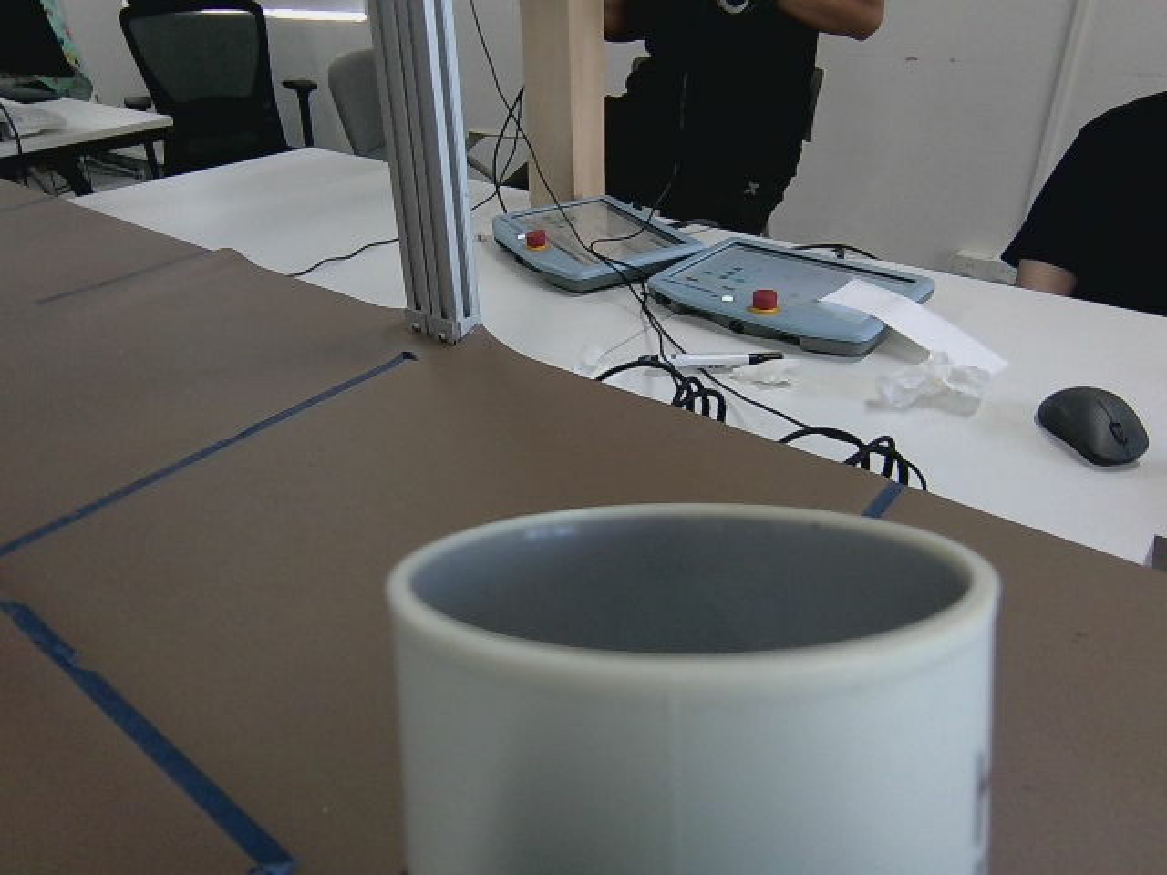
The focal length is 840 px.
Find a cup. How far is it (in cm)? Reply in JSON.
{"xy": [646, 688], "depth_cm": 9.6}
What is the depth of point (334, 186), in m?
1.602
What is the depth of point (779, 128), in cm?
156.0
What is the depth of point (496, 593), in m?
0.146
